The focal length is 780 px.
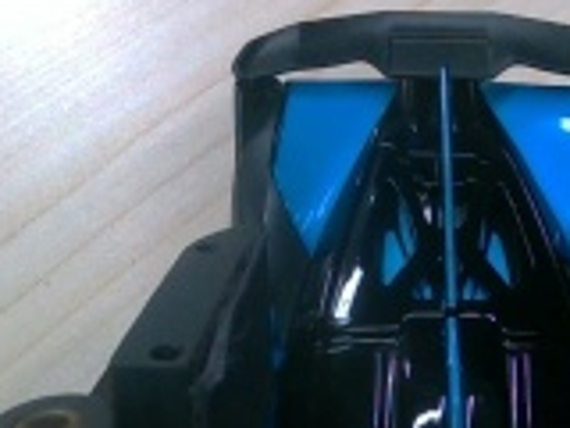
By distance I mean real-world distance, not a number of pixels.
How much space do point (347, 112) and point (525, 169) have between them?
2.8 cm

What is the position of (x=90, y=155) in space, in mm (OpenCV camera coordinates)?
(-39, -12, 164)

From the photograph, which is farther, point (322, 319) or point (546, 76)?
point (546, 76)

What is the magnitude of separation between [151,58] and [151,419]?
0.121 m

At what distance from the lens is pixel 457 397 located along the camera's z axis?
0.087 metres

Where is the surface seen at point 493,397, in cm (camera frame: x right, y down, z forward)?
(2.4, 2.1, 8.7)

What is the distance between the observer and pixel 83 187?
6.27 inches

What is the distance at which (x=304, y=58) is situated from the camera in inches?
4.93

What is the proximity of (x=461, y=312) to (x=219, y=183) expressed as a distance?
7.5cm

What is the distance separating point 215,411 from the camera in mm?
73

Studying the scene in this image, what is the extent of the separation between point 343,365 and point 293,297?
0.037 feet

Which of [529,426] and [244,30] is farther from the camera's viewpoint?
[244,30]

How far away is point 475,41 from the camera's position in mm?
120

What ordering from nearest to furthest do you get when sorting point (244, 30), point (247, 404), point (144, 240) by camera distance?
point (247, 404), point (144, 240), point (244, 30)

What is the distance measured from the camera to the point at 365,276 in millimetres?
99

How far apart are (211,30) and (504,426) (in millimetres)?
126

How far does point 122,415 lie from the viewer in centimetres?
7.3

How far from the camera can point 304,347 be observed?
0.096 m

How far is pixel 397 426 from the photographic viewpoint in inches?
3.45

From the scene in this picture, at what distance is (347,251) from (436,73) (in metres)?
0.034

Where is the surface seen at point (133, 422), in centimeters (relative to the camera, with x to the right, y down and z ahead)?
(-1.4, 1.9, 7.3)

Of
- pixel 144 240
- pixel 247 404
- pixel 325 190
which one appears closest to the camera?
pixel 247 404

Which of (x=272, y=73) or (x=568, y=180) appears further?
(x=272, y=73)
